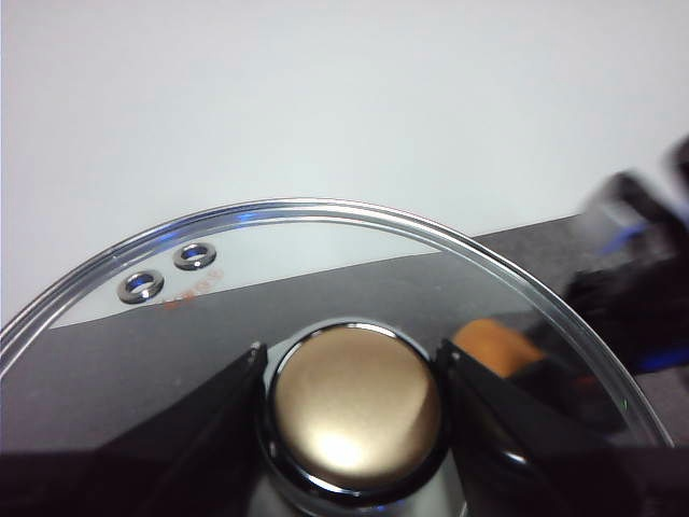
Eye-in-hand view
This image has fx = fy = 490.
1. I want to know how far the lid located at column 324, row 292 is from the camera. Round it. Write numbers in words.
eighty-six centimetres
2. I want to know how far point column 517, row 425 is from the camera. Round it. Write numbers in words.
nine centimetres
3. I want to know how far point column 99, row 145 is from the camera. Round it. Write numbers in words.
sixty-six centimetres
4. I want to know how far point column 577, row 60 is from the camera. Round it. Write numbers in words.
eighty-seven centimetres
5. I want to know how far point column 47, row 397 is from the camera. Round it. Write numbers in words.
sixty-four centimetres
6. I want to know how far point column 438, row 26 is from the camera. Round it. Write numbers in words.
seventy-five centimetres
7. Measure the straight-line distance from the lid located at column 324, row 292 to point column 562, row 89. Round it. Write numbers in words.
fifty-six centimetres
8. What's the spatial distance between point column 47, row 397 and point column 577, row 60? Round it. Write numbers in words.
ninety-eight centimetres
